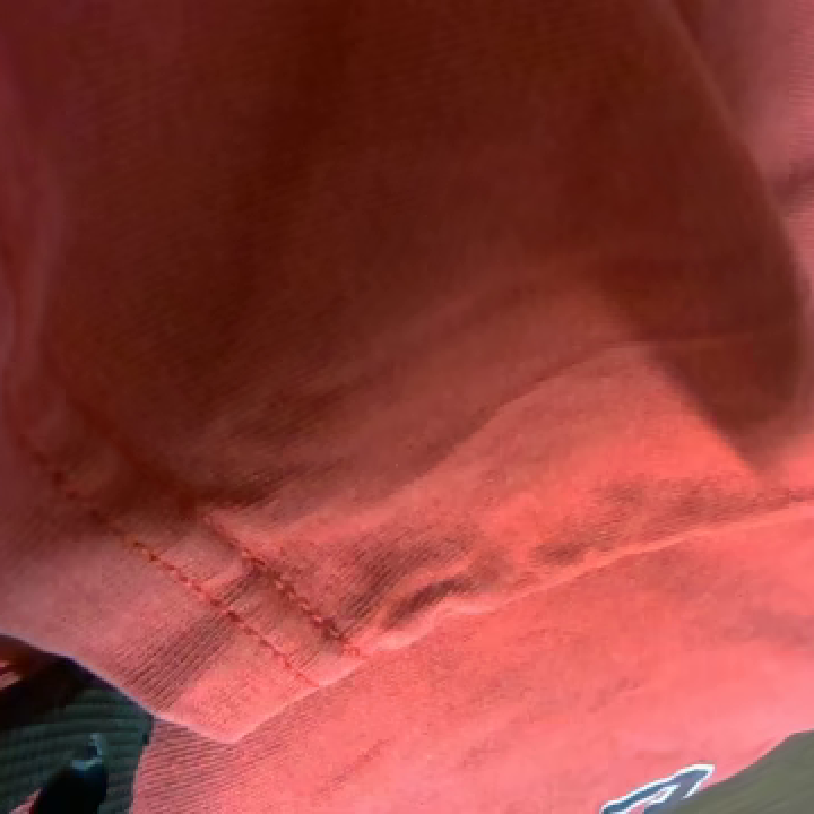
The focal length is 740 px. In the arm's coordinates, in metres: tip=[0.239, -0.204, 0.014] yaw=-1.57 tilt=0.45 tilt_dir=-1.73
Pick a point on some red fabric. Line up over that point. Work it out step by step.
Red fabric: pixel (503, 358)
Where the gripper would land: (456, 597)
Gap right in the image ≈ 0.008 m
Gap up in the image ≈ 0.036 m
Image right, in the arm's axes = (cos(yaw), sin(yaw)) = (cos(-1.57), sin(-1.57)) = (0.001, -1.000)
Image up, in the arm's axes = (-sin(yaw), cos(yaw)) = (1.000, 0.001)
Move = gap right × image right + gap up × image up = 0.008 × (0.001, -1.000) + 0.036 × (1.000, 0.001) = (0.036, -0.008) m
Target = tip + move = (0.239, -0.204) + (0.036, -0.008) = (0.275, -0.212) m
Distance to move = √(0.036² + (-0.008)²) = 0.037 m
Lined up to begin with (within 0.02 m)? 0.037 ≥ 0.02, so no
